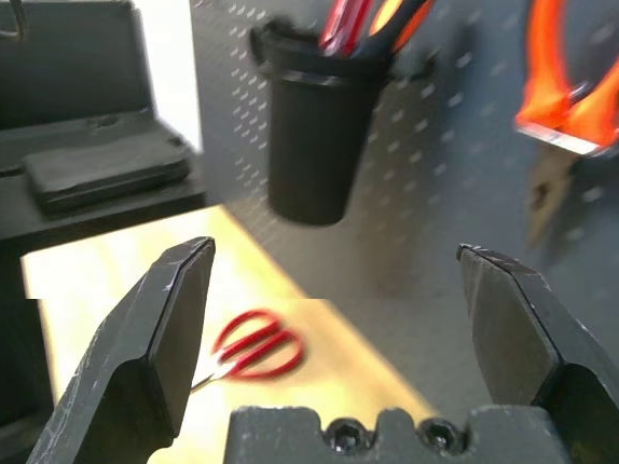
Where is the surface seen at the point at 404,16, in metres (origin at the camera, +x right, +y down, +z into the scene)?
(0.052, -0.118, 0.232)

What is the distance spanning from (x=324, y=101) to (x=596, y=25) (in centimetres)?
13.7

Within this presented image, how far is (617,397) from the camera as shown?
0.070 meters

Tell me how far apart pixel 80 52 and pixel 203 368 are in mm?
1236

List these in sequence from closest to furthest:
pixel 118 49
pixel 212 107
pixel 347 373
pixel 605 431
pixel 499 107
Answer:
1. pixel 605 431
2. pixel 499 107
3. pixel 347 373
4. pixel 212 107
5. pixel 118 49

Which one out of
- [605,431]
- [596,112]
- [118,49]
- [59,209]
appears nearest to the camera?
[605,431]

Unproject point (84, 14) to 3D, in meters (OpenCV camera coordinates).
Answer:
(-0.670, -0.649, 1.247)

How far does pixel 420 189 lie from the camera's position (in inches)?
12.77

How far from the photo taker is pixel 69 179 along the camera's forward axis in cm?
87.8

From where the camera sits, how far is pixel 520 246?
0.265m

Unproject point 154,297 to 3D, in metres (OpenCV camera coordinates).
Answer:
(-0.033, 0.014, 0.090)

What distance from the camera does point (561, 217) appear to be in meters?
0.239

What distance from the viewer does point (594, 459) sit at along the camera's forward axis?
0.072 meters

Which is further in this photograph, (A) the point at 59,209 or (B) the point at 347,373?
(A) the point at 59,209

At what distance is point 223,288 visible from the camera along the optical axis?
1.764 feet

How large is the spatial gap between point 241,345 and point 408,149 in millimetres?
268

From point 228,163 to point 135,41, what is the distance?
3.145 ft

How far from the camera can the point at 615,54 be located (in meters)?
0.197

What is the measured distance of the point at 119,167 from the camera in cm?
93.8

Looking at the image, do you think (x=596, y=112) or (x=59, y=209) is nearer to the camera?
(x=596, y=112)

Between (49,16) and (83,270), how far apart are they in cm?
105.3

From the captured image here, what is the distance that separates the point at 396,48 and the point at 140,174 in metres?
0.822

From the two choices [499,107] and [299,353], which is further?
[299,353]
